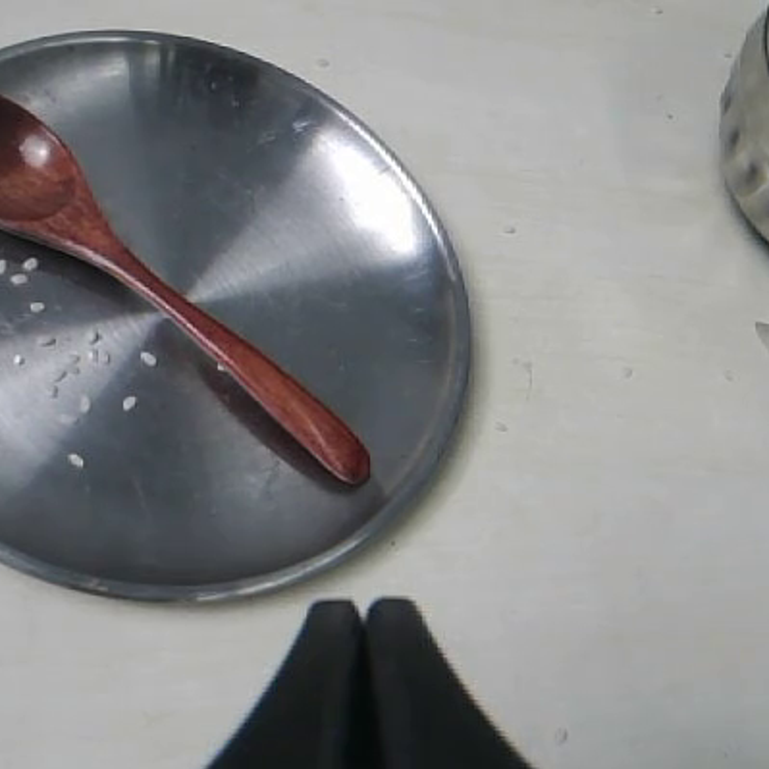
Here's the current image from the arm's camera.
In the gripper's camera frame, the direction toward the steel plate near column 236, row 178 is up.
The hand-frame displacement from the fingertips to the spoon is 11.0 cm left, 3.9 cm up and 21.0 cm forward.
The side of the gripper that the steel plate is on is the left.
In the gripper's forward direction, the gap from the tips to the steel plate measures 24.1 cm.
